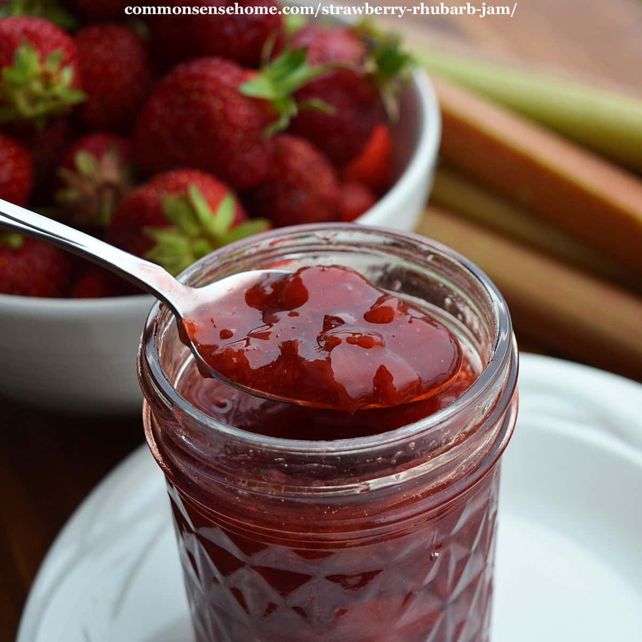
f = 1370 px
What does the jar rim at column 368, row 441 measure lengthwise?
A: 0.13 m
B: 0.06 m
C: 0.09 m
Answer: B
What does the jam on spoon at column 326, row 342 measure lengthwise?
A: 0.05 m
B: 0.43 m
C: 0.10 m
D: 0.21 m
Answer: A
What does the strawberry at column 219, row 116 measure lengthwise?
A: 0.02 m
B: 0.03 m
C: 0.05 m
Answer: C
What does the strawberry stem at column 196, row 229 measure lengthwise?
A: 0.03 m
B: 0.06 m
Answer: A
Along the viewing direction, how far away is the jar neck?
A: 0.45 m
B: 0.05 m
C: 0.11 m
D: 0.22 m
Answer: D
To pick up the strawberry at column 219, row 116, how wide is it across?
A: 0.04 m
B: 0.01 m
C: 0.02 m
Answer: A
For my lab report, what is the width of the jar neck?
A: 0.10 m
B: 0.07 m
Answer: B
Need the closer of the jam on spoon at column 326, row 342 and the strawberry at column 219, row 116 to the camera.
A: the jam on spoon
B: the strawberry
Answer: A
